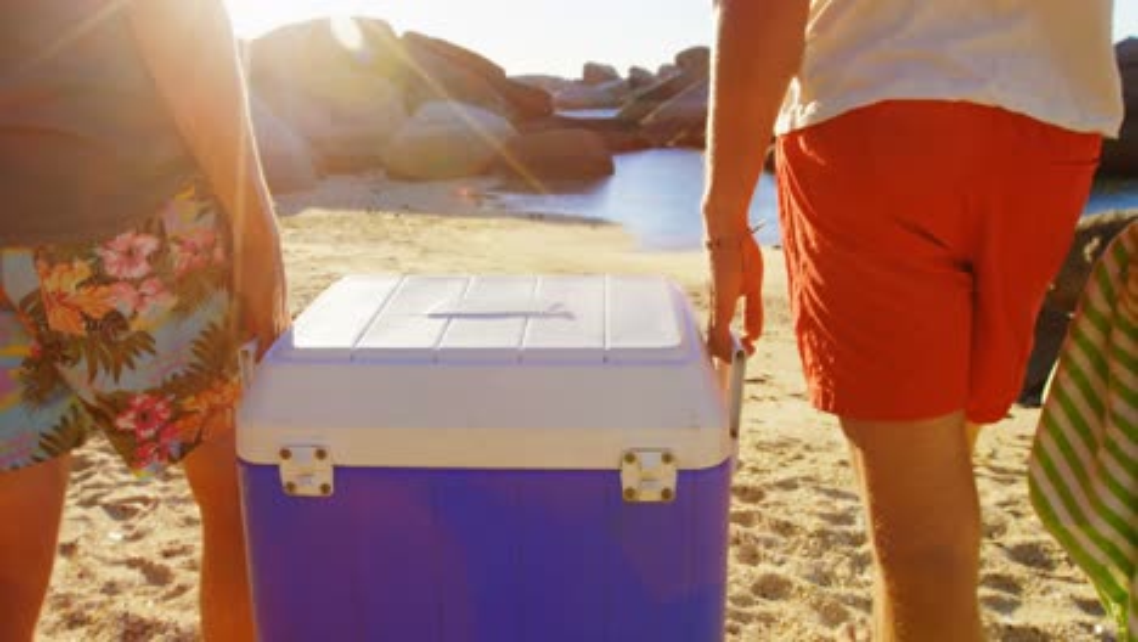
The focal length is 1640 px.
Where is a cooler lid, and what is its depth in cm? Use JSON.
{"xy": [487, 373], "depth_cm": 205.5}
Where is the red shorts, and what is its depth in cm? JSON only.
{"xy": [925, 251], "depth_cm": 213.7}
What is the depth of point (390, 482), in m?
2.044
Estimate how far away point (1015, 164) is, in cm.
211.0
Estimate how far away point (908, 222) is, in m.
2.128
